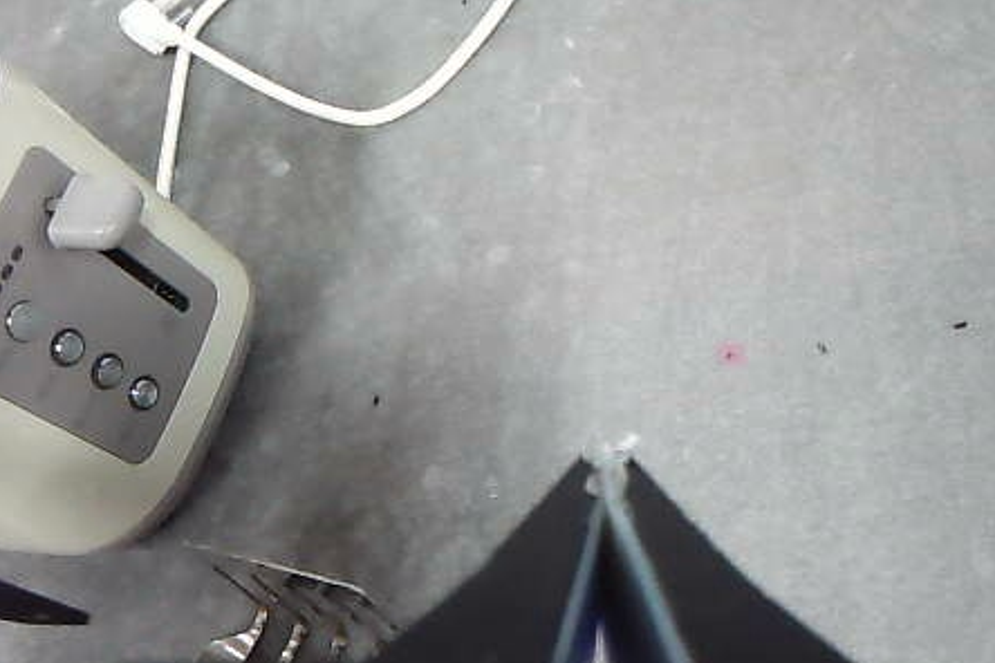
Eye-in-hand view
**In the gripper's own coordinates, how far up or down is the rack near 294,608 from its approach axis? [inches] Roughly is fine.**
The gripper should go 8in down.

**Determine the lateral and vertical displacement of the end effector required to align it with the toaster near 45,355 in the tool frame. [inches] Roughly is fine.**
You'd move 8in to the left and 3in down.

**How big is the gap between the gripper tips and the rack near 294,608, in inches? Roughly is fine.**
12in.

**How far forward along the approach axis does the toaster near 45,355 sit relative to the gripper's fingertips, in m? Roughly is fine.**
Roughly 0.21m ahead of the tips.

